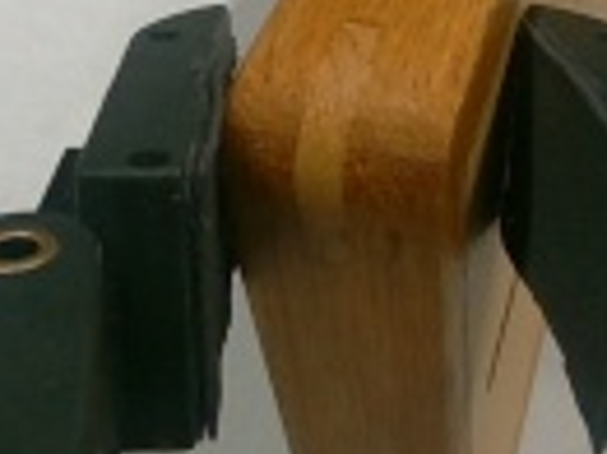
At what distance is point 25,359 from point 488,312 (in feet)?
0.202

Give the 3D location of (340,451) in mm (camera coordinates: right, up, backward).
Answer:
(4, -25, -115)

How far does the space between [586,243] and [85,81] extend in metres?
0.164

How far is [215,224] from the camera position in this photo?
0.286 feet

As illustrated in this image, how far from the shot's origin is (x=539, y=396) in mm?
201

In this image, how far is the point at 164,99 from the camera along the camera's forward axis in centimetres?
9.0

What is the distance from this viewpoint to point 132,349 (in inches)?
3.28

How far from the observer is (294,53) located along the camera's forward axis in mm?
91

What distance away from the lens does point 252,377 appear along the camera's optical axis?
0.195 metres

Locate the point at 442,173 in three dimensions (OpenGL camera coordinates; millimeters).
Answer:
(12, 5, -84)

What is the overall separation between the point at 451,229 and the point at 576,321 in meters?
0.015

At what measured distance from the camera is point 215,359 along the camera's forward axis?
0.284 feet

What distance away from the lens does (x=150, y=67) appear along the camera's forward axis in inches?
3.81

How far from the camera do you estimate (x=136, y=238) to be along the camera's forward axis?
8.0cm

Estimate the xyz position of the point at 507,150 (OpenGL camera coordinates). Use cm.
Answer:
(2.1, 0.8, -10.5)

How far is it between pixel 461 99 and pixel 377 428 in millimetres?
39

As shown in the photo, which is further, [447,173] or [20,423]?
[447,173]
